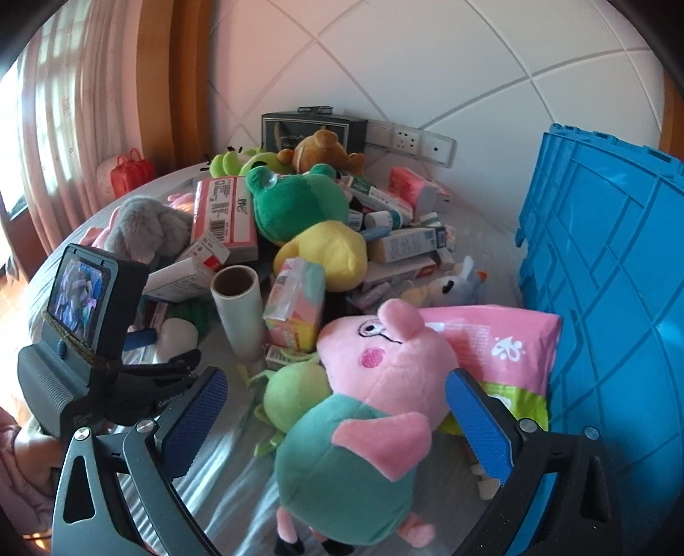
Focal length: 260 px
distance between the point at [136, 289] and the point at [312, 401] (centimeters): 15
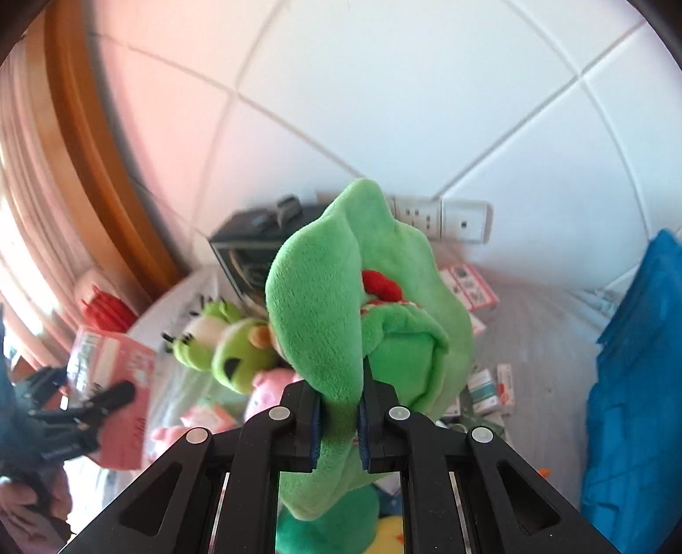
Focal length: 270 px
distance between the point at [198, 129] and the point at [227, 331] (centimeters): 40
